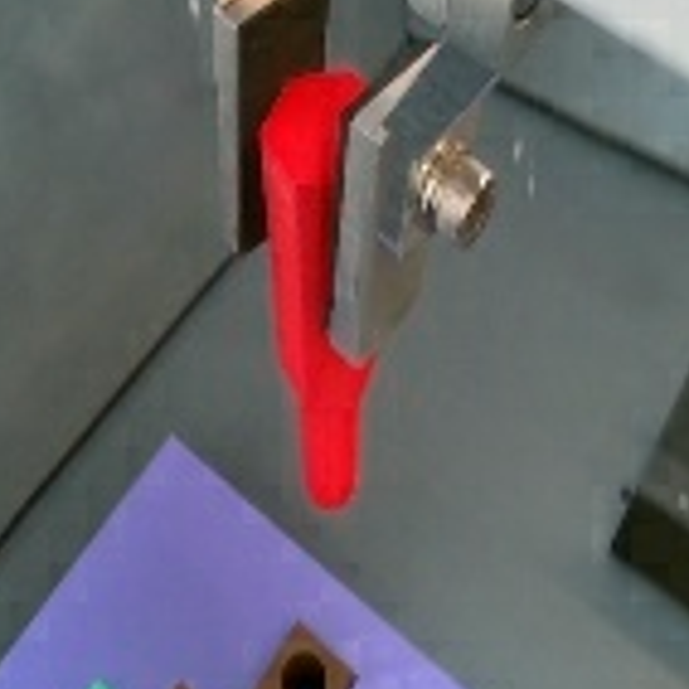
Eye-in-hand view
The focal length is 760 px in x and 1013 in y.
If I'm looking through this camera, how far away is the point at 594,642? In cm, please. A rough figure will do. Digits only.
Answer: 39
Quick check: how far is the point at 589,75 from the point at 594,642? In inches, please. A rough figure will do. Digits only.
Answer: 13
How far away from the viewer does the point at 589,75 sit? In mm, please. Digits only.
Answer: 577
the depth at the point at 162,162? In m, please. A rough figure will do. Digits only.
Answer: 0.48
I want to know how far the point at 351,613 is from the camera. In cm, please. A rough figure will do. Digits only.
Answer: 34
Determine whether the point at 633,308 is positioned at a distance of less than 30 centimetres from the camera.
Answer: No.
